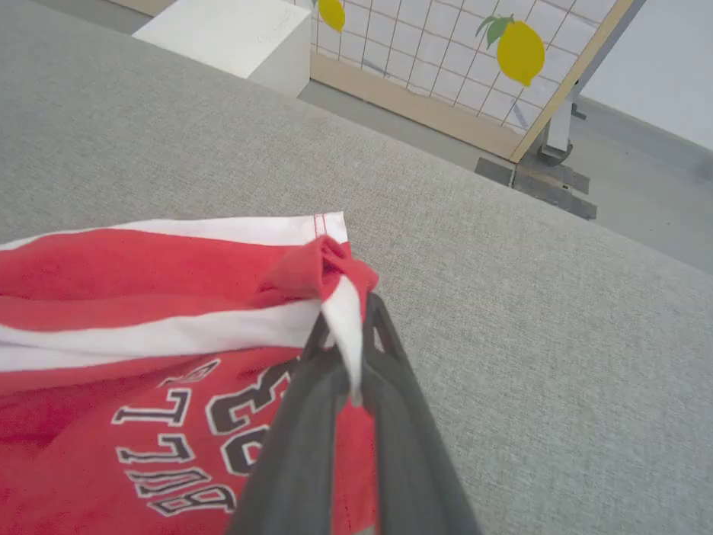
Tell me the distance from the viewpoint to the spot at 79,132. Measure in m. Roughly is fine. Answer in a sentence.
The distance between the lens and the spot at 79,132 is 0.21 m.
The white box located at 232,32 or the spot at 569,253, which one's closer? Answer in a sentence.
Between the spot at 569,253 and the white box located at 232,32, the one closer to the camera is the spot at 569,253.
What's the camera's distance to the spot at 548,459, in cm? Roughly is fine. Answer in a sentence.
The spot at 548,459 has a depth from the camera of 17 cm.
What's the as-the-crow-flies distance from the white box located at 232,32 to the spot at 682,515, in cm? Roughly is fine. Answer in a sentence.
Going straight from the white box located at 232,32 to the spot at 682,515 covers 75 cm.
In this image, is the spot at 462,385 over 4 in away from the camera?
Yes
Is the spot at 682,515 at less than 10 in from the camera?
Yes
